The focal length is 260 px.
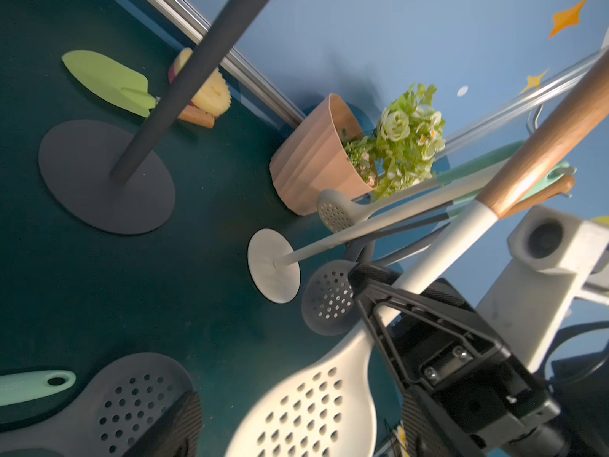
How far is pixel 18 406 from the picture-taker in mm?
188

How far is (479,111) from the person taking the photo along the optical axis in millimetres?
721

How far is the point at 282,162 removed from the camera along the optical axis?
1.780ft

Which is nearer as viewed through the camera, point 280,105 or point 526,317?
point 526,317

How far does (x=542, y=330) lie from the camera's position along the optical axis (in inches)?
5.47

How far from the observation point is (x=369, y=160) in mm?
524

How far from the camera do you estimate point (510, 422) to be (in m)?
0.118

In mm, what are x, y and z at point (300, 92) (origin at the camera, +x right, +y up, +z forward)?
(-10, 285, 600)

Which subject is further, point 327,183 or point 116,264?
point 327,183

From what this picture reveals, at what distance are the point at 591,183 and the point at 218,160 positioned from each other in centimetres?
83.4

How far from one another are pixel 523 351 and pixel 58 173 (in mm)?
411

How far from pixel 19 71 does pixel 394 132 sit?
0.493m

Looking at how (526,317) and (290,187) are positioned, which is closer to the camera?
(526,317)

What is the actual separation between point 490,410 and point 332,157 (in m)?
0.409

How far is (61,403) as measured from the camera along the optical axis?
206mm

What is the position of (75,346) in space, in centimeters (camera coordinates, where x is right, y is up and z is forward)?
(-21.2, -10.2, 22.6)

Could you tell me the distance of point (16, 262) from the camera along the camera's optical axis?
0.712 ft

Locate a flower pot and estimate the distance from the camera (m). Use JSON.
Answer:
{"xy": [309, 157], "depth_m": 0.498}
